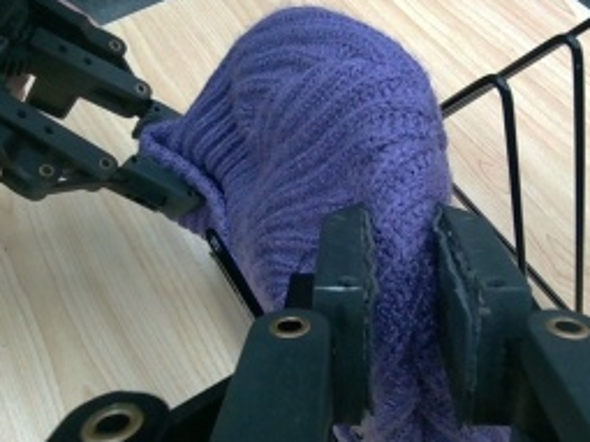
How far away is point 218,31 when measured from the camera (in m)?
0.43

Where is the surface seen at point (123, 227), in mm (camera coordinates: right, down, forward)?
(-110, 4, 342)

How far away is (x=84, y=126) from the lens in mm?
389

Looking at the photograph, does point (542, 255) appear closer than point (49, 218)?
Yes

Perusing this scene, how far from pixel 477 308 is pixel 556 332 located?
0.01m

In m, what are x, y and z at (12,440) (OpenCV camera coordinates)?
(-0.147, 0.115, 0.283)

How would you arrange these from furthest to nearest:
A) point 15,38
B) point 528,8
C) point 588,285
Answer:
1. point 528,8
2. point 588,285
3. point 15,38

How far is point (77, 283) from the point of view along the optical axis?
12.81 inches

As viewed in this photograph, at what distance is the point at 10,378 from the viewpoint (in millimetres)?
300

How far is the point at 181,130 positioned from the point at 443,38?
268mm

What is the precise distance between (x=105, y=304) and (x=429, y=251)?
0.863 feet

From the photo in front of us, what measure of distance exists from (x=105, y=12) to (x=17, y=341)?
49.92 inches

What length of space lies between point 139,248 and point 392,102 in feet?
0.82

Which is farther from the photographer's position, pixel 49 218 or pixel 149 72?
pixel 149 72

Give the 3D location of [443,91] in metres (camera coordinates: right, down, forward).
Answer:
(0.113, -0.099, 0.371)

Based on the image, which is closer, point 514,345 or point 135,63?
point 514,345

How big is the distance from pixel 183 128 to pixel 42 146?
0.173 ft

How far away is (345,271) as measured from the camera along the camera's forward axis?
0.258 feet

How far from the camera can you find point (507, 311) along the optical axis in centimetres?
7.1

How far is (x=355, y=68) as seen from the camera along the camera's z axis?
0.13 m

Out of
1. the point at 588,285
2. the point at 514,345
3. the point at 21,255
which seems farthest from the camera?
the point at 21,255

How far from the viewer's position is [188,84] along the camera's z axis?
15.78 inches

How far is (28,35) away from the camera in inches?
8.38
